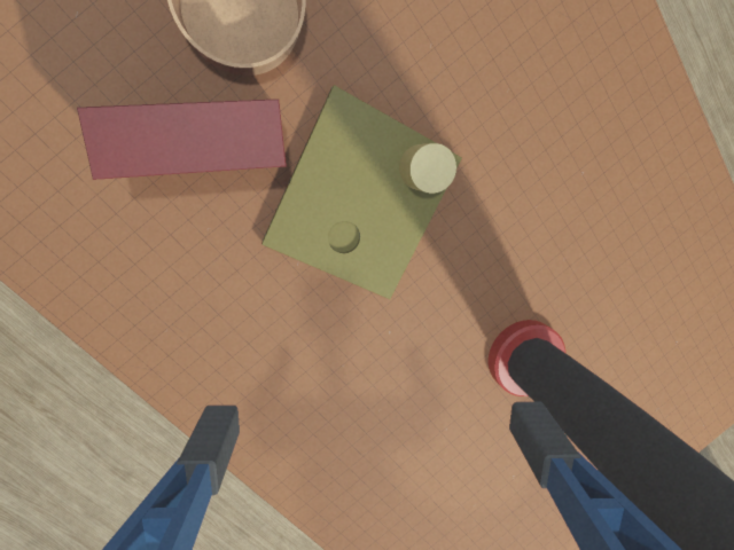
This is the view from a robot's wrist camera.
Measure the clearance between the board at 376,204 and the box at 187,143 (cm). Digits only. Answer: 1.2
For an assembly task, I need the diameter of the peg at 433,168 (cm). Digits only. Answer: 4.3
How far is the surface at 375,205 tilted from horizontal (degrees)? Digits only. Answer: 0
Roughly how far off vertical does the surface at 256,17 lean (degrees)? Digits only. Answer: 90
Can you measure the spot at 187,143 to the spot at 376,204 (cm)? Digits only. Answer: 18.3
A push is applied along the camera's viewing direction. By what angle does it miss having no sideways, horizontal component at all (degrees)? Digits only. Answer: 19
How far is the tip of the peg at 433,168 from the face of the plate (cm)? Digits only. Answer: 3.6
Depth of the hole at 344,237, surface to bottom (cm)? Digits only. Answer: 0.7
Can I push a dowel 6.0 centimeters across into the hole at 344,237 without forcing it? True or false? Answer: False
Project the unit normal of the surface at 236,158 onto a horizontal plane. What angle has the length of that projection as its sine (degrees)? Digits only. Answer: 0
